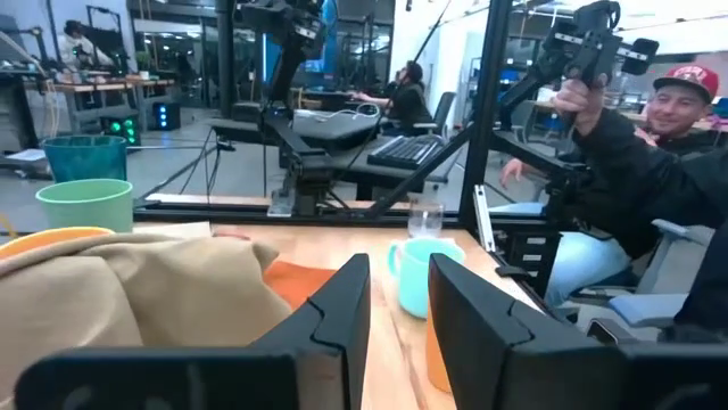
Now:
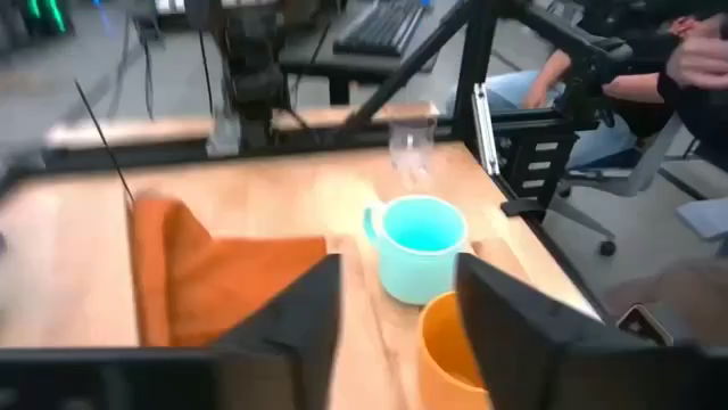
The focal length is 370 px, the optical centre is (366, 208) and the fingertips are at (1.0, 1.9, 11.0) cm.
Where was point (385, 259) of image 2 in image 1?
[403, 276]
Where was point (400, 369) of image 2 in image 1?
[412, 355]
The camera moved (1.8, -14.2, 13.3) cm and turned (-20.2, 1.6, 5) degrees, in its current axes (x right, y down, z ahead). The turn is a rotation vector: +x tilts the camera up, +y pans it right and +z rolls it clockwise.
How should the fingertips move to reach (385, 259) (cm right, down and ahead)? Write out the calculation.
Same point in image 1: (403, 276)
Lens distortion: small
With the camera's turn undone = (403, 276) rotated by (20.2, -1.6, -5) degrees = (393, 141)
Disparity in y = 141 - 259 = -118 px
Pixels from centre = 141 - 208 = -67 px
Depth = (focal length * move down - pixels from centre * move ahead) / disparity = (370 * (-14.2) - (-67) * 13.3) / (-118) = (-5254 - (-891.1)) / (-118) = -4362.9 / (-118) = 37.0 cm
Right of the camera = (x - centre x) * depth / focal length = (385 - 366) * 37.0 / 370 = 1.9 cm
Down from the camera = (y - centre y) * depth / focal length = (259 - 208) * 37.0 / 370 = 5.1 cm
From the fingertips = (right, down, depth) - fingertips = (1.9, 5.1, 37.0) - (1.0, 1.9, 11.0) = (0.9, 3.2, 26.0) cm
Is that point where the fingertips would close? no
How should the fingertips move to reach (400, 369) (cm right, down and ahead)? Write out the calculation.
Same point in image 1: (412, 355)
Lens distortion: small
With the camera's turn undone = (412, 355) rotated by (20.2, -1.6, -5) degrees = (405, 214)
Disparity in y = 214 - 369 = -155 px
Pixels from centre = 214 - 208 = 6 px
Depth = (focal length * move down - pixels from centre * move ahead) / disparity = (370 * (-14.2) - 6 * 13.3) / (-155) = (-5254 - 79.8) / (-155) = -5333.8 / (-155) = 34.4 cm
Right of the camera = (x - centre x) * depth / focal length = (400 - 366) * 34.4 / 370 = 3.2 cm
Down from the camera = (y - centre y) * depth / focal length = (369 - 208) * 34.4 / 370 = 15.0 cm
From the fingertips = (right, down, depth) - fingertips = (3.2, 15.0, 34.4) - (1.0, 1.9, 11.0) = (2.2, 13.1, 23.4) cm
Is that point where the fingertips would close? no
